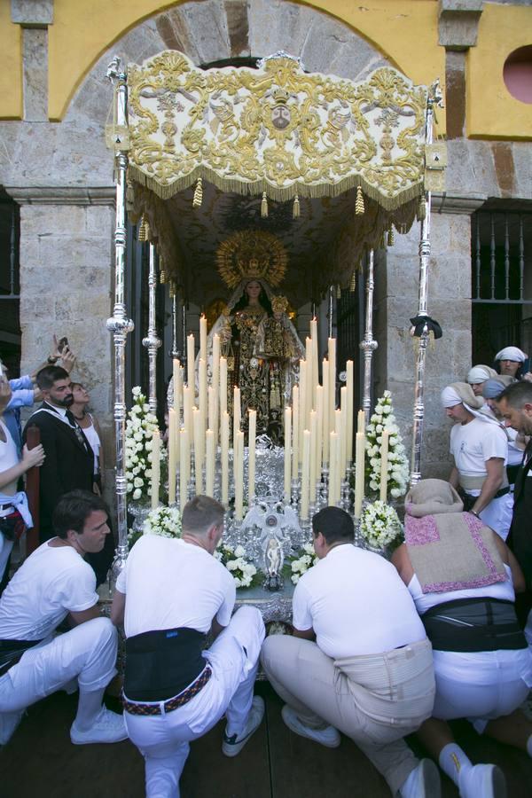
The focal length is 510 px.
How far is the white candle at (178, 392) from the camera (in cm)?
313.9
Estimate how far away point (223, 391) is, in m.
3.26
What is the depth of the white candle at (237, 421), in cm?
312.7
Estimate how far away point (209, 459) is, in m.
3.02
